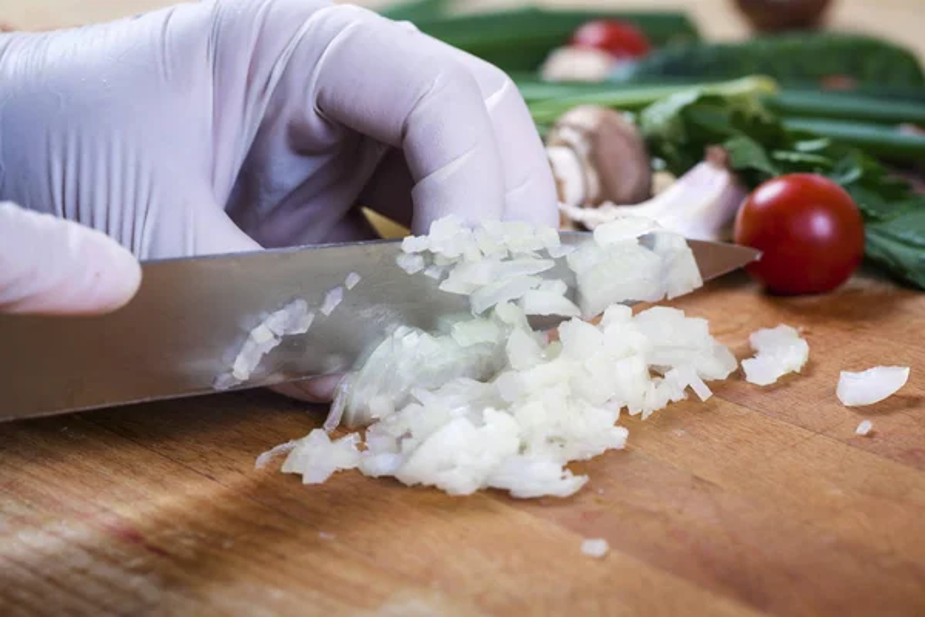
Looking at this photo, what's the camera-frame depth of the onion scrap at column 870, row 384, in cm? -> about 32.8 cm
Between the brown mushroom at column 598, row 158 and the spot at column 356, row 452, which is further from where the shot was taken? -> the brown mushroom at column 598, row 158
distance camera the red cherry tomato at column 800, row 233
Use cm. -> about 38.5 cm
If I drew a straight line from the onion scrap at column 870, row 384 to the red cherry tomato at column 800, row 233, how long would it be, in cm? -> about 6.5 cm
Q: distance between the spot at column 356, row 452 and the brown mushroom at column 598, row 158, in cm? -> about 15.9 cm
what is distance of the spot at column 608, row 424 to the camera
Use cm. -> about 31.0 cm
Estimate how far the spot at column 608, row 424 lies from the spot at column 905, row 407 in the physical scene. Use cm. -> about 6.3 cm
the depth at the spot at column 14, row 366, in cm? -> about 29.5 cm
